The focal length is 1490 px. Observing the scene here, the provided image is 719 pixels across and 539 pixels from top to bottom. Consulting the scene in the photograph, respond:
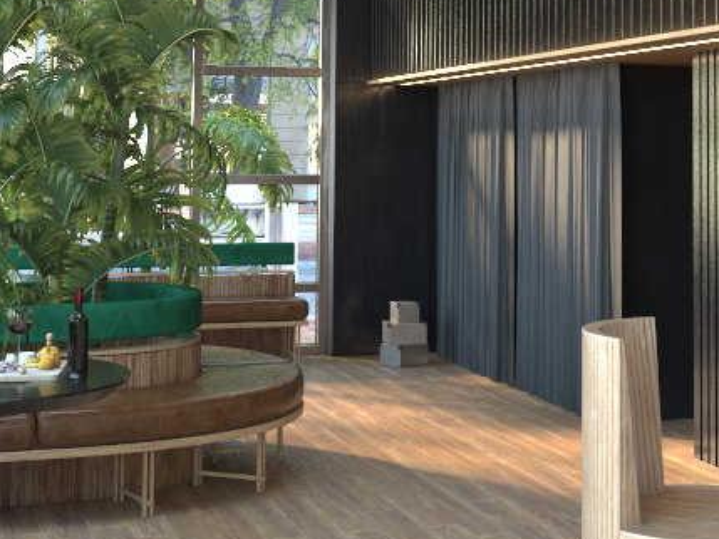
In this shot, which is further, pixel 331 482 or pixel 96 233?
pixel 96 233

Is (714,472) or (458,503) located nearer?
(458,503)

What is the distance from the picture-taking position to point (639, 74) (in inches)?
330

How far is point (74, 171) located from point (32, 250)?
598mm

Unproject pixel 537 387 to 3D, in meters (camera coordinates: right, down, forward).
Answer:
(1.12, 0.73, 9.43)

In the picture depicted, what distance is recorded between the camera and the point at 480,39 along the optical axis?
29.2ft

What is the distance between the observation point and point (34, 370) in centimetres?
516

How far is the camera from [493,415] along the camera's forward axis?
8723 millimetres

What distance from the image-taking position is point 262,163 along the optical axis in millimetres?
11214

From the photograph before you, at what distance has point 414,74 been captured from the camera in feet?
32.9

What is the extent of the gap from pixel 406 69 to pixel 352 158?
105cm

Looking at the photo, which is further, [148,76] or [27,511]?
[148,76]

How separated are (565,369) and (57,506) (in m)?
3.39

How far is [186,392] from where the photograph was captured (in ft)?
21.6

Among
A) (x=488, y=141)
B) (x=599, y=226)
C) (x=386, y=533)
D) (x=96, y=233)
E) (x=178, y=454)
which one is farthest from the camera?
(x=96, y=233)

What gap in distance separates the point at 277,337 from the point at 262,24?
2336 millimetres

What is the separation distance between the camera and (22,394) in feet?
15.7

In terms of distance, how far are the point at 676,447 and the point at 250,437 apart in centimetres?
223

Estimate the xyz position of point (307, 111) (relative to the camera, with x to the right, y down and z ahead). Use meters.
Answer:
(-0.40, -1.20, 11.27)

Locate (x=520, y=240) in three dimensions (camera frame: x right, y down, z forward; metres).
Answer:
(1.03, -0.19, 9.54)

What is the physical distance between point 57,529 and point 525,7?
3845mm

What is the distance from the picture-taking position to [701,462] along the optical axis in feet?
24.3

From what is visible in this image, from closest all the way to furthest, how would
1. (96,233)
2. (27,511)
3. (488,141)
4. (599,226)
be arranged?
(27,511) → (599,226) → (488,141) → (96,233)
